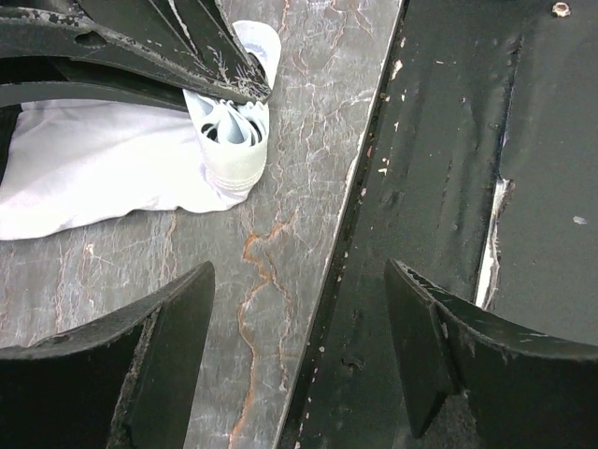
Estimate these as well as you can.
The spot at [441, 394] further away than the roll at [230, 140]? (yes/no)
no
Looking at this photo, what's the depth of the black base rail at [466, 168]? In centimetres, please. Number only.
17.5
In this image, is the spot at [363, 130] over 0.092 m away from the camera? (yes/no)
yes
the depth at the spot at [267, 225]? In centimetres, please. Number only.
18.3
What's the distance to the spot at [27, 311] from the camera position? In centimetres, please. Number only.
18.9
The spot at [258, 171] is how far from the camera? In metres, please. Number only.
0.172
